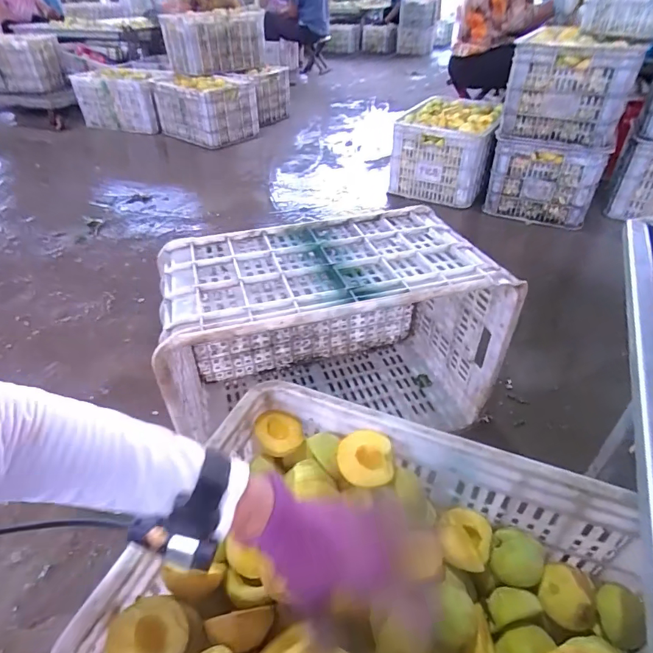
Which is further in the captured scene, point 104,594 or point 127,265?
point 127,265

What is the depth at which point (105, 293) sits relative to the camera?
1.217 meters

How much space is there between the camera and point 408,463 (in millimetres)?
531

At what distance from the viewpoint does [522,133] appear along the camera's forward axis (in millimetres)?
1434

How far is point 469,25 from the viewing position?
6.564ft

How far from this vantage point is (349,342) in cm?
97.1

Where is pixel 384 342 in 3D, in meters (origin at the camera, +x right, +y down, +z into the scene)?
(0.139, 0.037, 1.012)

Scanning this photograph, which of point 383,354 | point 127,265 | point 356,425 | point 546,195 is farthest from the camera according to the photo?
point 546,195

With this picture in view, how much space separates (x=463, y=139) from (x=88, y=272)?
1.362 meters

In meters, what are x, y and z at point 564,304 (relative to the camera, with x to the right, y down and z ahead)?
(1.156, -0.108, 2.047)

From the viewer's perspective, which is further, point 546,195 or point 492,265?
point 546,195

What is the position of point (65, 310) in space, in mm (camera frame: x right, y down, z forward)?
(-699, -42, 1131)

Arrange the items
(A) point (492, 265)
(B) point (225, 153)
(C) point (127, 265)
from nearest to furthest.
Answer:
(A) point (492, 265)
(C) point (127, 265)
(B) point (225, 153)

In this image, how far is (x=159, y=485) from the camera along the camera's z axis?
0.293 metres

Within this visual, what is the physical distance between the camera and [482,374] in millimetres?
765

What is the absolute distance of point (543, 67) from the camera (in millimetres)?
1296

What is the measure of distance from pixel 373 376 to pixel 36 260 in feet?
3.880

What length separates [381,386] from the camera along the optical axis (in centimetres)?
90.8

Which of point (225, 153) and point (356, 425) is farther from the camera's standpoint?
point (225, 153)

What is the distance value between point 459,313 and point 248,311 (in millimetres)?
439

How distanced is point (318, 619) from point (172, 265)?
512mm

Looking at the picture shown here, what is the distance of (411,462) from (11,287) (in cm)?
131.9

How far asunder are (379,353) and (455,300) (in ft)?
0.828
